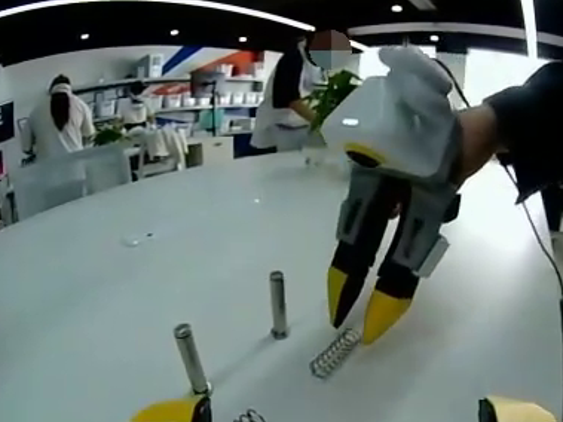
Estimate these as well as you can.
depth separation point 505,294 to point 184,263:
113 millimeters.
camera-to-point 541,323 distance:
235 millimeters.
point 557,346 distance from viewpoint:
195 millimeters.
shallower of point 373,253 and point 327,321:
Point 373,253.
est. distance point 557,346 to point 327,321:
240 millimeters.
